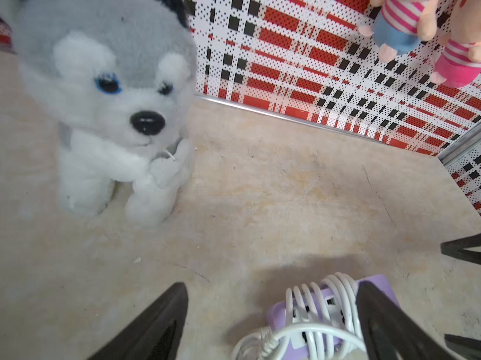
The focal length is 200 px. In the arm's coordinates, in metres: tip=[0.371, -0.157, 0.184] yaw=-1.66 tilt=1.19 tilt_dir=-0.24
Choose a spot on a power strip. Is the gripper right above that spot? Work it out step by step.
Power strip: pixel (295, 348)
Spot straight below the gripper: (213, 330)
Offset right in the image ≈ 0.076 m
Offset up in the image ≈ -0.015 m
Image right, in the arm's axes = (cos(yaw), sin(yaw)) = (cos(-1.66), sin(-1.66)) = (-0.089, -0.996)
Image up, in the arm's axes = (-sin(yaw), cos(yaw)) = (0.996, -0.089)
Move = offset right * image right + offset up * image up = 0.076 * (-0.089, -0.996) + (-0.015) * (0.996, -0.089) = (-0.022, -0.074) m
Target = tip + move = (0.371, -0.157) + (-0.022, -0.074) = (0.349, -0.231) m
Length of the move = sqrt((-0.022)^2 + (-0.074)^2) = 0.077 m
Lined up (within 0.02 m)? 0.077 >= 0.02, so no
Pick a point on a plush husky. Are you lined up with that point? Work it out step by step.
Plush husky: pixel (106, 55)
Spot straight below the gripper: (213, 330)
Offset right in the image ≈ -0.112 m
Offset up in the image ≈ 0.108 m
Image right, in the arm's axes = (cos(yaw), sin(yaw)) = (cos(-1.66), sin(-1.66)) = (-0.089, -0.996)
Image up, in the arm's axes = (-sin(yaw), cos(yaw)) = (0.996, -0.089)
Move = offset right * image right + offset up * image up = -0.112 * (-0.089, -0.996) + 0.108 * (0.996, -0.089) = (0.118, 0.102) m
Target = tip + move = (0.371, -0.157) + (0.118, 0.102) = (0.489, -0.055) m
Length of the move = sqrt(0.118^2 + 0.102^2) = 0.156 m
Lined up (within 0.02 m)? 0.156 >= 0.02, so no
